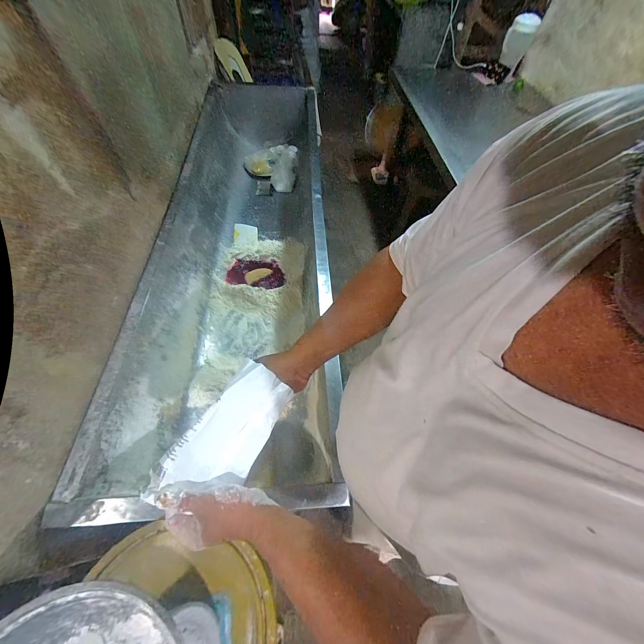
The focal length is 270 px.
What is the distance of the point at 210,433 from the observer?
0.362 meters

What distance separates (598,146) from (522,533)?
0.748ft

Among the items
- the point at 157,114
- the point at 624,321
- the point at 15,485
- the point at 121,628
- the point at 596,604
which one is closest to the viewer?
the point at 596,604

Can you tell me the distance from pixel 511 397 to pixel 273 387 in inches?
11.98

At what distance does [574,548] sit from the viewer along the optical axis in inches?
4.73

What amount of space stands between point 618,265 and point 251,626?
0.833 metres

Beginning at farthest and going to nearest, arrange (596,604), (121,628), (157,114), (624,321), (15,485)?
(157,114) → (15,485) → (121,628) → (624,321) → (596,604)

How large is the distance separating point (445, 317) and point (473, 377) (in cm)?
5.3

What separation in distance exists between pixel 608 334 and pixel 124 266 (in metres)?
0.866

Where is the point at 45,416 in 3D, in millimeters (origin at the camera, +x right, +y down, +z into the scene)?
(-501, 170, 492)

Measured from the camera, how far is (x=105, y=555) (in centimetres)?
59.2

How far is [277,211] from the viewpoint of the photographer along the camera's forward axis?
1421 mm

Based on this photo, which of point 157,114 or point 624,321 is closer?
point 624,321

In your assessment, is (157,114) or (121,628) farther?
(157,114)

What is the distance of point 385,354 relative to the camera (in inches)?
13.07

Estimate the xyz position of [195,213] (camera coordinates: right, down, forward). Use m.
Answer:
(-0.497, -0.426, 1.067)

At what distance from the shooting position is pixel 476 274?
20.4 centimetres

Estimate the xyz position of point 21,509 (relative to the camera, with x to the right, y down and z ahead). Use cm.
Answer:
(-48.6, 30.4, 43.9)

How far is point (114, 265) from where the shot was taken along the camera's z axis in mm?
662

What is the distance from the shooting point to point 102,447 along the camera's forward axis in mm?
553

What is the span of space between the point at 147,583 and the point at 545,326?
0.872 metres

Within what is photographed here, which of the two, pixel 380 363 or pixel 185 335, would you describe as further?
pixel 185 335

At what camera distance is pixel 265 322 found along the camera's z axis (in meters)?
1.018
